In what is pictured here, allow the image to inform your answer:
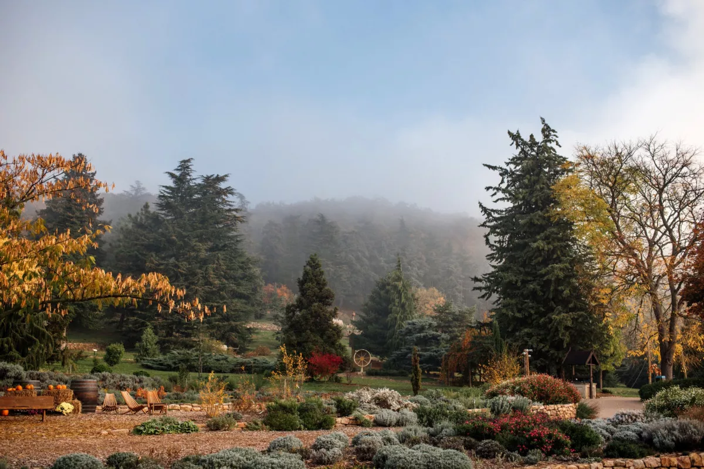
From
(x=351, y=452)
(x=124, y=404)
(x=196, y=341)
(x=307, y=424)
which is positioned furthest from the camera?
(x=196, y=341)

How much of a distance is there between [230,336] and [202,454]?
100ft

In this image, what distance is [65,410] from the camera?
11836 millimetres

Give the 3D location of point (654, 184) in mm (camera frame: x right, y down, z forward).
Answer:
(12736, -2088, 21438)

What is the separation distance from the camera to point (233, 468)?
21.5ft

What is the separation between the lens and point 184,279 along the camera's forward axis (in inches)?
1528

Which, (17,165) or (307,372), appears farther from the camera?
(307,372)

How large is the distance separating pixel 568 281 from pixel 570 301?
0.96m

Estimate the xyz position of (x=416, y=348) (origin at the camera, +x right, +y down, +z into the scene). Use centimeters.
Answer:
(232, 412, 1839)

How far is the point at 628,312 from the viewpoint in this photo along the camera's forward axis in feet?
70.7

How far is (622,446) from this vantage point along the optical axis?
26.5 feet

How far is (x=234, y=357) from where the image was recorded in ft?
84.1

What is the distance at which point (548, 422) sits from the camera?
30.8ft

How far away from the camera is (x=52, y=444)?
8125mm

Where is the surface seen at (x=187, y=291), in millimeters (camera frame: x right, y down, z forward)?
(-12072, 4196, 37344)

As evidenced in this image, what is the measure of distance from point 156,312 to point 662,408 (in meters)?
30.7

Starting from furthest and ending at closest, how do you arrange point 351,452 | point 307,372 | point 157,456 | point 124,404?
point 307,372, point 124,404, point 351,452, point 157,456

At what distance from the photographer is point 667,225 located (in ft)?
68.2

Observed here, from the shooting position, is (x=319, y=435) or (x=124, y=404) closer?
(x=319, y=435)

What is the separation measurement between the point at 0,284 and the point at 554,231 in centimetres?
2342

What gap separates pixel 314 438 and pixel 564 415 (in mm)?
7805

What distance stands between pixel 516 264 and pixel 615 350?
6779mm
